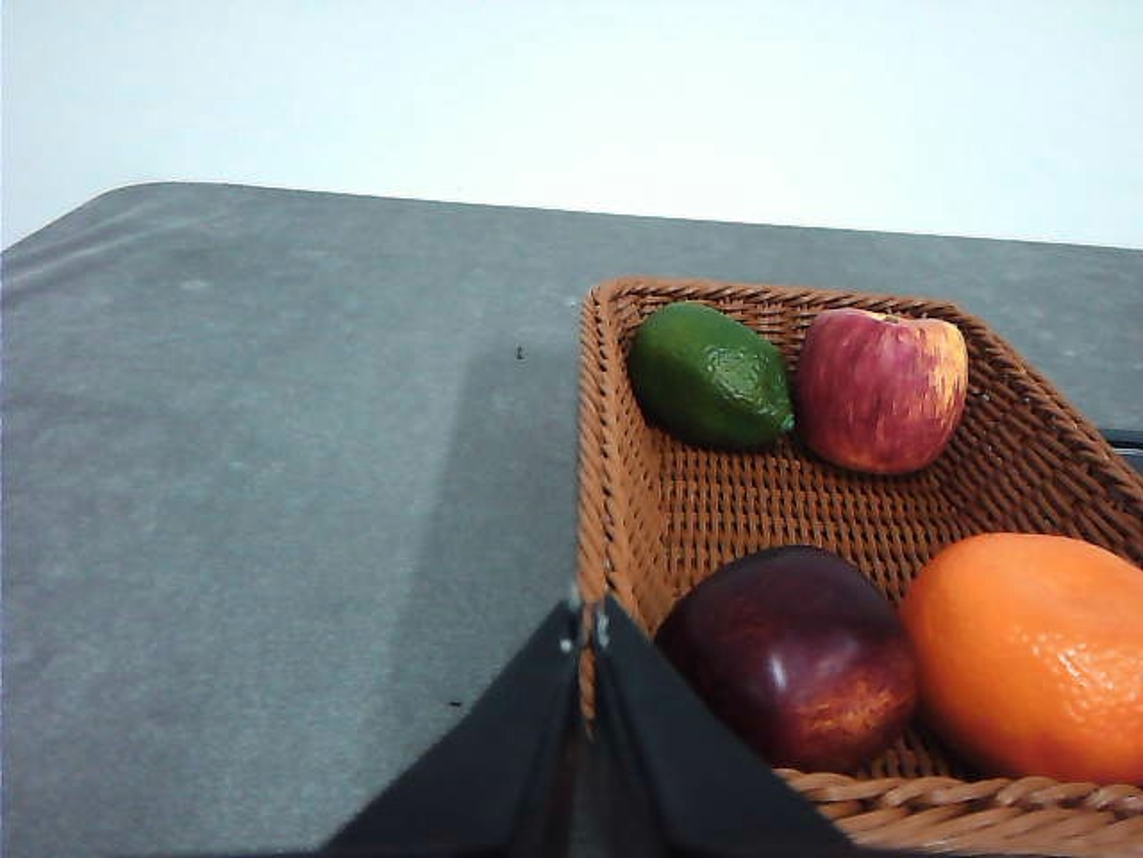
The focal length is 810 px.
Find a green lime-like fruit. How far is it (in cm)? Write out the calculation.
Position in the image: (708, 379)
Endpoints: (632, 341), (793, 422)
Size in pixels = √((793 − 632)² + (422 − 341)²) = 180 px
True size ≈ 8.2 cm
Depth = focal length × true size ÷ size in pixels = 810 × 8.2 ÷ 180 = 36.9 cm
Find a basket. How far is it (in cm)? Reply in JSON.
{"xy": [668, 508], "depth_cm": 33.4}
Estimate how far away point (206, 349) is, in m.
0.444
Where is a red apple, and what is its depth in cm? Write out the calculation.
Position in the image: (883, 379)
Endpoints: (870, 470), (889, 314)
Size in pixels = √((889 − 870)² + (470 − 314)²) = 157 px
True size ≈ 6.6 cm
Depth = focal length × true size ÷ size in pixels = 810 × 6.6 ÷ 157 = 34.1 cm
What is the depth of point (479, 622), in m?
0.288
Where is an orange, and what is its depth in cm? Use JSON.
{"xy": [1022, 621], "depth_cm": 21.2}
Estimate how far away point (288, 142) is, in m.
0.677
